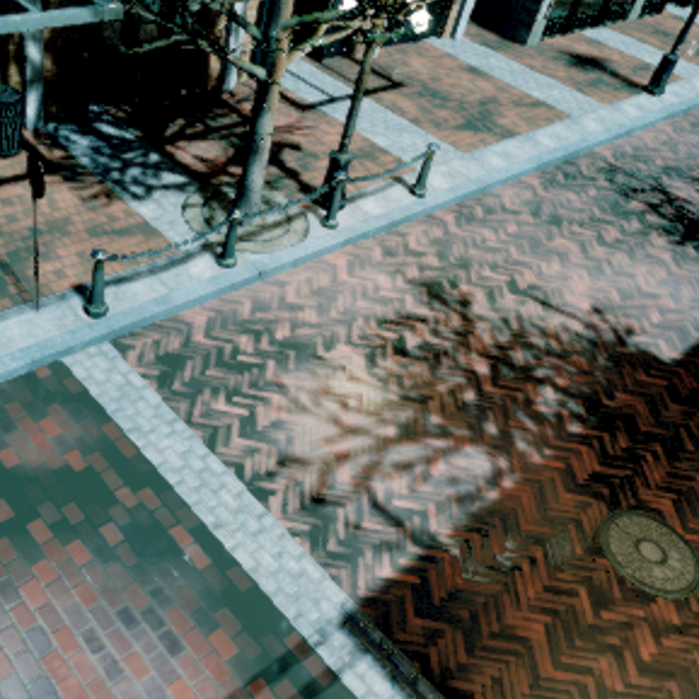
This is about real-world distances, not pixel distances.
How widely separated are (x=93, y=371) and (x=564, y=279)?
7.19m

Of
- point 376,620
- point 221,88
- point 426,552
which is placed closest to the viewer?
point 376,620

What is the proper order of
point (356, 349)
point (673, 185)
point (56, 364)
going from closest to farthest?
point (56, 364)
point (356, 349)
point (673, 185)

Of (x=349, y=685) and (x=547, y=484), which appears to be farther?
(x=547, y=484)

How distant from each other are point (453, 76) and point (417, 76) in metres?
0.90

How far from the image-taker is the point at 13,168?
35.1 ft

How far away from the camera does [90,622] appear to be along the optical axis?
6.19 meters

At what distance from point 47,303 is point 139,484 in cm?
278

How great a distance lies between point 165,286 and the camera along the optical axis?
949cm

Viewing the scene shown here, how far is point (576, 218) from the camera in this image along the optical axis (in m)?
13.7

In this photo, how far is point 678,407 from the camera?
10.4 m

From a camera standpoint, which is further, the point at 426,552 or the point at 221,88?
the point at 221,88

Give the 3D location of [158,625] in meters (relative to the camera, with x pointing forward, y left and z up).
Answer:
(6.34, 1.63, -2.33)

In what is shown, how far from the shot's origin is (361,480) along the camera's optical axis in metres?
8.15

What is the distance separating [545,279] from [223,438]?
6.03 metres

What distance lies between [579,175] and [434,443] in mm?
8095

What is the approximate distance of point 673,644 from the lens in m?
7.67

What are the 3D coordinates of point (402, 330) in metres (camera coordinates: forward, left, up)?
(10.24, -0.62, 0.25)

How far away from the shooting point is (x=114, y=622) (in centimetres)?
625

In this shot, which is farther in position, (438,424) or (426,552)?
(438,424)

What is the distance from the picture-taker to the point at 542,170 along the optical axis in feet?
48.6

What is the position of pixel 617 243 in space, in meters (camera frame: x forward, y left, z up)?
(13.34, -4.19, 1.71)

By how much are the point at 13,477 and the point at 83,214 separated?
4.53 m
